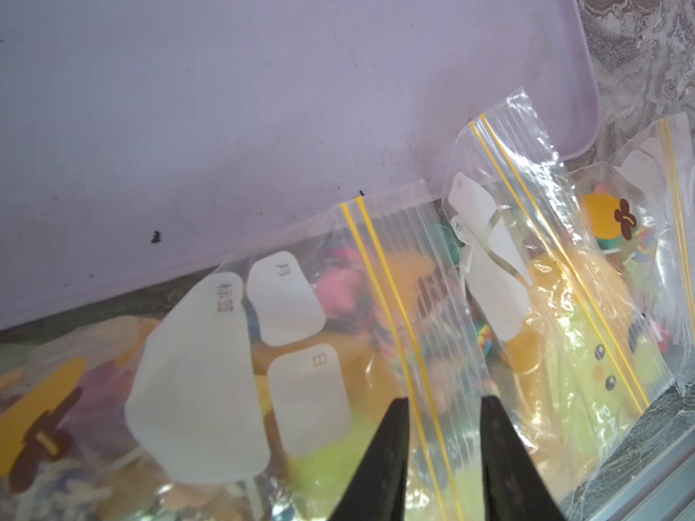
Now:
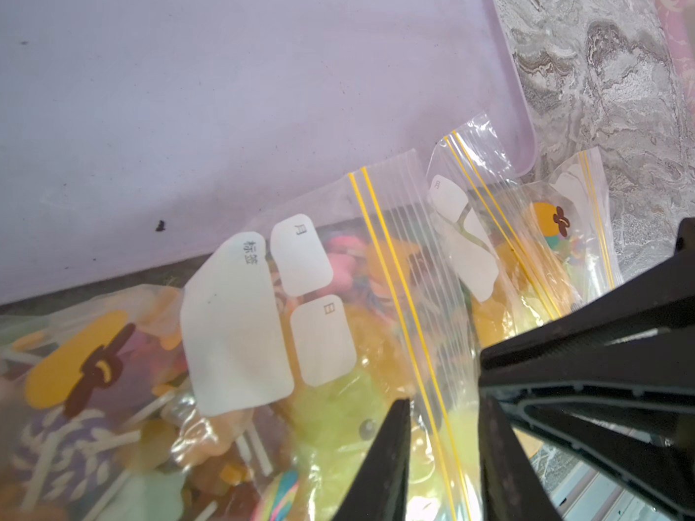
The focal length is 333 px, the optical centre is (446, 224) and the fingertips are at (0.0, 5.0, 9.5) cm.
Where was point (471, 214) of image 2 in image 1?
[499, 226]
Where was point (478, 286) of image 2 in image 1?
[502, 325]
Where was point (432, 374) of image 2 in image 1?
[436, 427]
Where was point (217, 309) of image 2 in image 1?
[180, 370]
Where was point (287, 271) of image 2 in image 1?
[268, 318]
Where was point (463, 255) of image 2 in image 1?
[485, 279]
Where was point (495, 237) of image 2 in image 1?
[530, 248]
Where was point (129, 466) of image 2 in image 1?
[107, 518]
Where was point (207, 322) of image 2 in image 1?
[167, 387]
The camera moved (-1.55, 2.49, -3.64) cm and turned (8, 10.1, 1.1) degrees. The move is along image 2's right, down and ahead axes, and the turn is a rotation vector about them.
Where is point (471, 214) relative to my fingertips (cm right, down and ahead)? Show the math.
Match in image 1: (499, 226)
Lens distortion: small
With the camera's turn undone = (499, 226) rotated by (-8, -10.1, -1.1) degrees = (440, 272)
Shift in y = 272 - 214 = 58 px
Pixels from centre = 272 - 224 = 48 px
Depth = (focal length * move down - pixels from centre * move ahead) / shift = (333 * 2.49 - 48 * (-3.64)) / 58 = (829.17 - (-174.72)) / 58 = 1003.89 / 58 = 17.3 cm
Right of the camera = (x - centre x) * depth / focal length = (471 - 446) * 17.3 / 333 = 1.3 cm
Down from the camera = (y - centre y) * depth / focal length = (214 - 224) * 17.3 / 333 = -0.5 cm
From the fingertips = (right, down, depth) - fingertips = (1.3, -0.5, 17.3) - (0.0, 5.0, 9.5) = (1.3, -5.5, 7.8) cm
If I closed now, would that point be between the fingertips? no
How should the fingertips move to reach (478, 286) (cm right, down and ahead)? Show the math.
Match in image 1: (502, 325)
Lens distortion: small
With the camera's turn undone = (502, 325) rotated by (-8, -10.1, -1.1) degrees = (447, 376)
Shift in y = 376 - 286 = 90 px
Pixels from centre = 376 - 224 = 152 px
Depth = (focal length * move down - pixels from centre * move ahead) / shift = (333 * 2.49 - 152 * (-3.64)) / 90 = (829.17 - (-553.28)) / 90 = 1382.45 / 90 = 15.4 cm
Right of the camera ≈ 1.5 cm
Down from the camera ≈ 2.6 cm
From the fingertips = (right, down, depth) - fingertips = (1.5, 2.6, 15.4) - (0.0, 5.0, 9.5) = (1.5, -2.4, 5.9) cm
If I closed now, would that point be between the fingertips? no
